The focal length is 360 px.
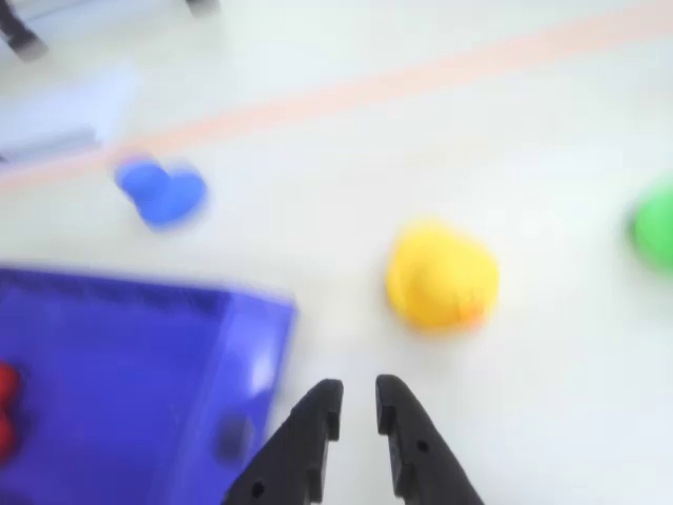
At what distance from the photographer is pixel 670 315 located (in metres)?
0.174
